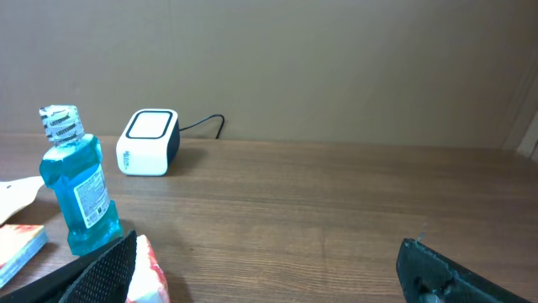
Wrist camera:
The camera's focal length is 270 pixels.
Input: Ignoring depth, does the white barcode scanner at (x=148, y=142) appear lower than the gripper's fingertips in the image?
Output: No.
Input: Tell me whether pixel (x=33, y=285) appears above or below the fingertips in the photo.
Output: Below.
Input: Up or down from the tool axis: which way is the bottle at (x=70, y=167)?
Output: down
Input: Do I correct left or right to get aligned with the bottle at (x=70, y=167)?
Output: left
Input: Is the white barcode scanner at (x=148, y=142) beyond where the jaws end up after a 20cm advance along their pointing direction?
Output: Yes.
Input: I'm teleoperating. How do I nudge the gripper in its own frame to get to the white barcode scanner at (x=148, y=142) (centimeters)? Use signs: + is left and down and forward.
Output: (20.7, 11.2, 36.2)
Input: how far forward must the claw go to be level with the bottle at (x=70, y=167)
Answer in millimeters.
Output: 169
